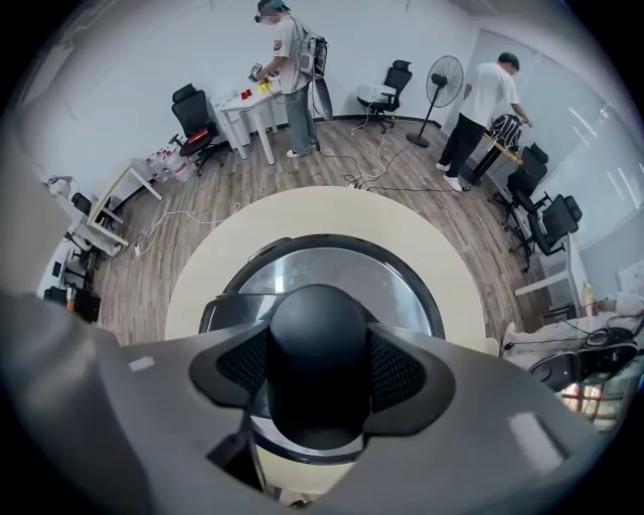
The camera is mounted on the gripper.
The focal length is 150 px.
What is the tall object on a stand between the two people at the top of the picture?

It is a standing electric fan.

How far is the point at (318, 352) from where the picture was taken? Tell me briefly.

8cm or so.

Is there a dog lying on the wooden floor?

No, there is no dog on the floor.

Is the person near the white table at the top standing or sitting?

The person near the white table is standing.

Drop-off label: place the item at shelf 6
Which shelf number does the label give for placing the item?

The label says shelf 6.

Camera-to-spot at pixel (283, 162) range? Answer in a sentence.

I'd estimate 172cm.

